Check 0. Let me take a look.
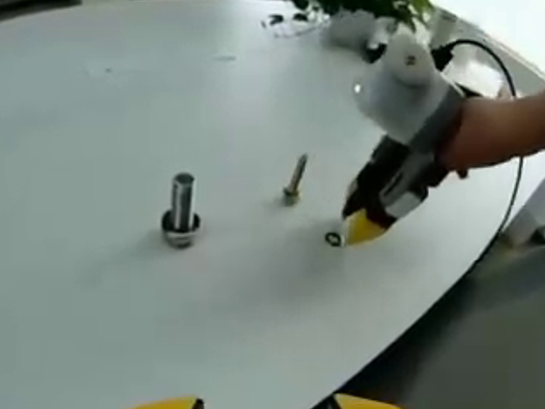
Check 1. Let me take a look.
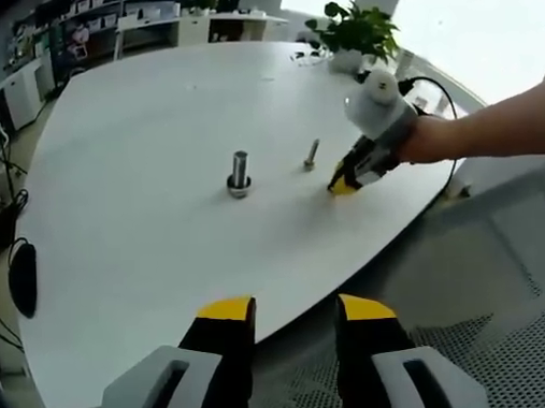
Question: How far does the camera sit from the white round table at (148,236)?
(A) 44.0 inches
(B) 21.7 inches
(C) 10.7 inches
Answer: (C)

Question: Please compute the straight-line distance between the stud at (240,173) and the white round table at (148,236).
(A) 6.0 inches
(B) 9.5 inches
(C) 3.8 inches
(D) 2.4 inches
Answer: (A)

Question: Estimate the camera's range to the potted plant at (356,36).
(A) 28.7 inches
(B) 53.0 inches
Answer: (A)

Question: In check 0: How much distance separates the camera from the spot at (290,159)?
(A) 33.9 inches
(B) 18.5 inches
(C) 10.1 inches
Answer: (B)

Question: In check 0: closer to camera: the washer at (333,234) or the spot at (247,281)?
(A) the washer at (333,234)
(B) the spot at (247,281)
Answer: (B)

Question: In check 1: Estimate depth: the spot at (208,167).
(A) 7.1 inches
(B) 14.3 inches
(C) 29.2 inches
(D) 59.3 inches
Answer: (B)

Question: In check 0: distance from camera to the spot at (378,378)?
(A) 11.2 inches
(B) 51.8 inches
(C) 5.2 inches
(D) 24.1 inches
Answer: (A)

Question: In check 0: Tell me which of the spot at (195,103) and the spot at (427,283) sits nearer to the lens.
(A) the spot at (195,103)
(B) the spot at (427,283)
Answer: (B)

